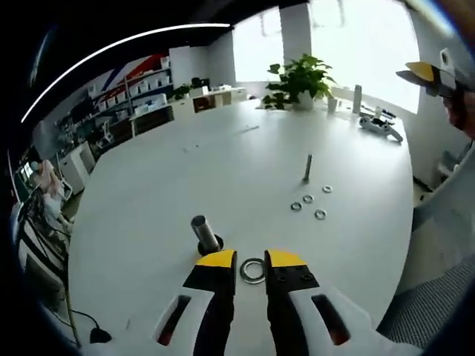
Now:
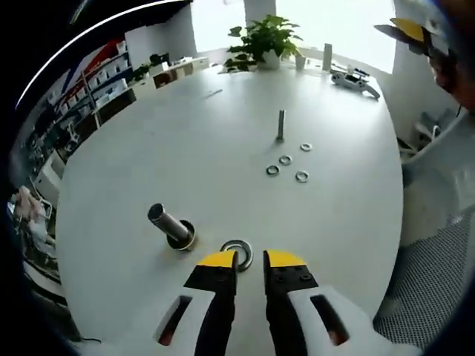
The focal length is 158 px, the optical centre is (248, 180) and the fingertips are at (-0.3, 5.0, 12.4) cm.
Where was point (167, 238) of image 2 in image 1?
[198, 245]
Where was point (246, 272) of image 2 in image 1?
[257, 285]
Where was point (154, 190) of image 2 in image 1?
[184, 203]
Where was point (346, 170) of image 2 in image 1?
[359, 212]
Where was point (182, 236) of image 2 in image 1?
[213, 247]
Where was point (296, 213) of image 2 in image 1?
[310, 243]
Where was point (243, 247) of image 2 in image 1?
[261, 264]
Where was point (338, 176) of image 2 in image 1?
[351, 217]
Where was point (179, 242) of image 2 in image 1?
[206, 251]
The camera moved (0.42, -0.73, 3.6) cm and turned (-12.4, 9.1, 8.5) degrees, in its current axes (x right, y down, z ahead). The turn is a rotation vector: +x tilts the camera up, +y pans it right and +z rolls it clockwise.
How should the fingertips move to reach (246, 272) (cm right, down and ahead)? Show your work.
Same point in image 1: (257, 285)
Lens distortion: too large to triangulate
Depth by eye ≈ 13.8 cm
Right of the camera ≈ -0.2 cm
Down from the camera ≈ 9.2 cm
Offset = (right, down, depth) - fingertips = (-0.2, 9.2, 13.8) - (-0.3, 5.0, 12.4) = (0.1, 4.2, 1.4) cm
Is that point where the fingertips would close? no
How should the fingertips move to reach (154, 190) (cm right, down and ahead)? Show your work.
Same point in image 1: (184, 203)
Lens distortion: too large to triangulate
Depth by eye ≈ 21.3 cm
Right of the camera ≈ -14.6 cm
Down from the camera ≈ 1.6 cm
Offset = (right, down, depth) - fingertips = (-14.6, 1.6, 21.3) - (-0.3, 5.0, 12.4) = (-14.3, -3.4, 8.9) cm
Is that point where the fingertips would close? no
